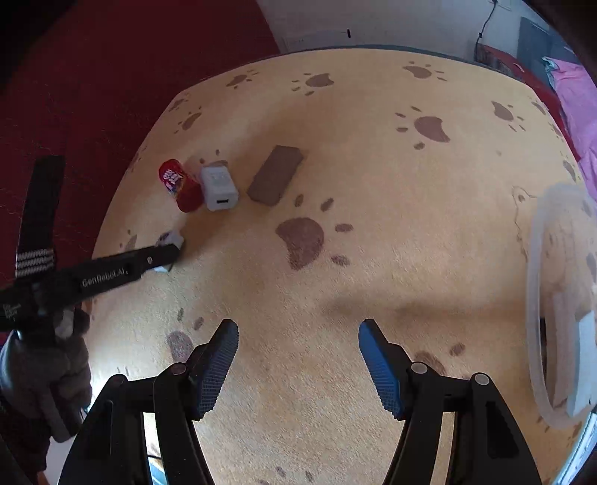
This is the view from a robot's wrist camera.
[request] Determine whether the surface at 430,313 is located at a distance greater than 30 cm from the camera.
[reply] nope
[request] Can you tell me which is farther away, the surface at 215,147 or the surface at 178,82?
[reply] The surface at 178,82 is further away.
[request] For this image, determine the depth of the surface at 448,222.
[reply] Estimated at 15.3 cm.
